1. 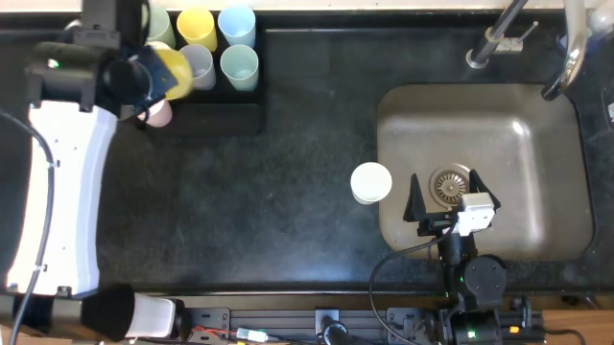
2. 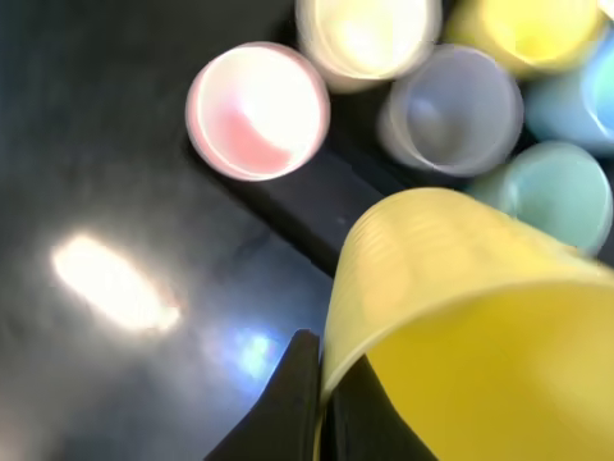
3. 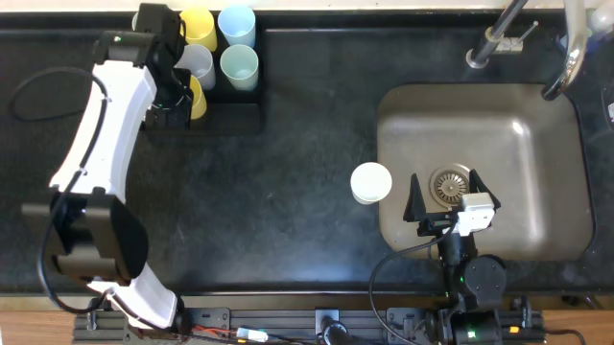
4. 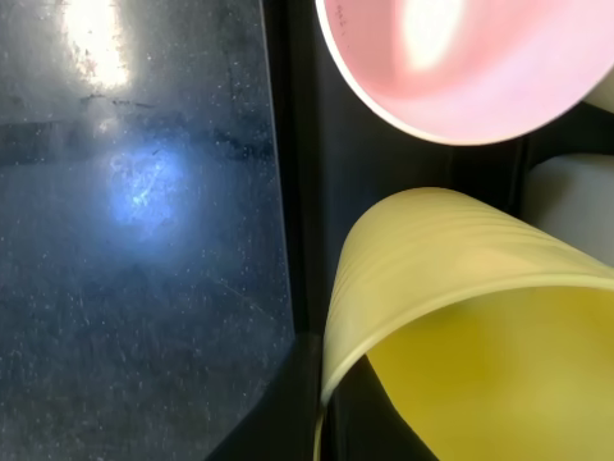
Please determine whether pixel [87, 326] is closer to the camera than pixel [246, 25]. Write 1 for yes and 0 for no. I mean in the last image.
0

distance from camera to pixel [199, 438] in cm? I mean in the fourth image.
22.5 centimetres

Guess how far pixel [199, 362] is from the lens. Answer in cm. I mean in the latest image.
20.9 centimetres

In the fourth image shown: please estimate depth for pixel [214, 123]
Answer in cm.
17.4 centimetres

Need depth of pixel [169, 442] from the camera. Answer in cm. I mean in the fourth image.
22.3 centimetres

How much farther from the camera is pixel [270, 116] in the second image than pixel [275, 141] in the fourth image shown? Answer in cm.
8.2 centimetres

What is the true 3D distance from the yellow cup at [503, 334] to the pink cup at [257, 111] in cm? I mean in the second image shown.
19.6 centimetres

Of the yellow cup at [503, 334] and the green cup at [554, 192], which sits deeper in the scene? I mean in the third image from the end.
the green cup

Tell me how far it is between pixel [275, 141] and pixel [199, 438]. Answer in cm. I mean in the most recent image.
16.6 centimetres

